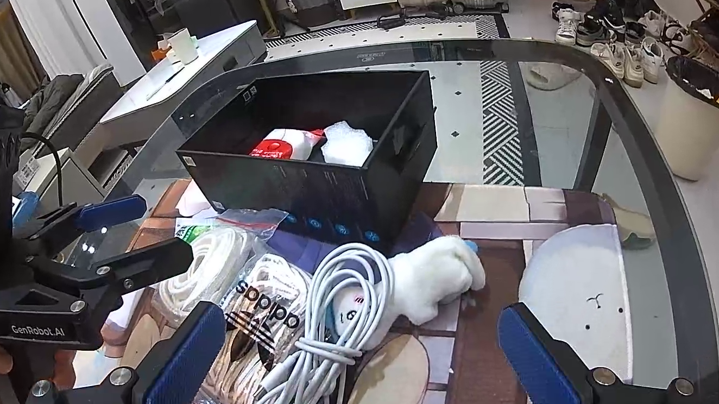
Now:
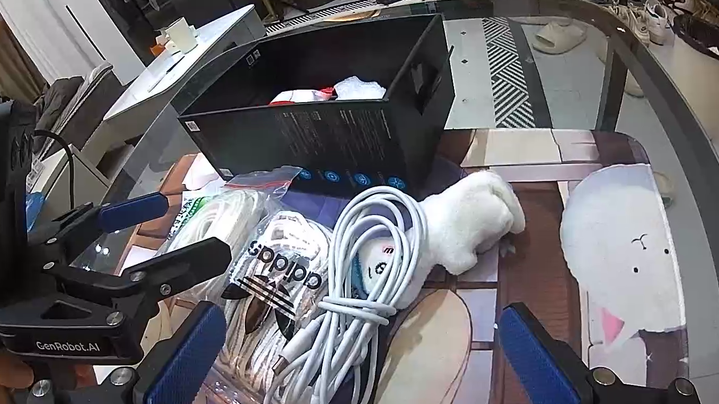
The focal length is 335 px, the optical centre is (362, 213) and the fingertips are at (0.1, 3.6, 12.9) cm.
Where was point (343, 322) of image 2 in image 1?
[316, 360]
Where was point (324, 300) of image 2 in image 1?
[300, 340]
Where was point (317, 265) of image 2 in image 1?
[296, 307]
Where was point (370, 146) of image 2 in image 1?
[350, 203]
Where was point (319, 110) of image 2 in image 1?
[306, 169]
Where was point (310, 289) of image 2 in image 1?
[289, 328]
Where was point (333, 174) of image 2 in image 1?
[316, 221]
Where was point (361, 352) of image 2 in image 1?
[330, 386]
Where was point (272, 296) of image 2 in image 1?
[255, 331]
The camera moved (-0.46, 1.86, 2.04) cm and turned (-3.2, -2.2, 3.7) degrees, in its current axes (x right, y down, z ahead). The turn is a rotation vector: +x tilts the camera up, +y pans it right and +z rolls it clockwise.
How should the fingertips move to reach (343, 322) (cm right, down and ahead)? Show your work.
Match in image 1: (316, 360)
Lens distortion: too large to triangulate
Depth by eye ≈ 13.3 cm
Right of the camera ≈ -0.8 cm
Down from the camera ≈ 4.5 cm
Offset = (right, down, depth) - fingertips = (-0.8, 4.5, 13.3) - (0.1, 3.6, 12.9) = (-0.9, 0.9, 0.4) cm
Would closing now pinch that exact spot? yes
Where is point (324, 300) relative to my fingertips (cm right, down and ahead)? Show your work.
Match in image 1: (300, 340)
Lens distortion: too large to triangulate
Depth by eye ≈ 13.8 cm
Right of the camera = (x - centre x) * depth / focal length = (324 - 362) * 13.8 / 335 = -1.6 cm
Down from the camera = (y - centre y) * depth / focal length = (300 - 213) * 13.8 / 335 = 3.6 cm
Offset = (right, down, depth) - fingertips = (-1.6, 3.6, 13.8) - (0.1, 3.6, 12.9) = (-1.7, 0.0, 0.9) cm
Would closing now pinch that exact spot? maybe
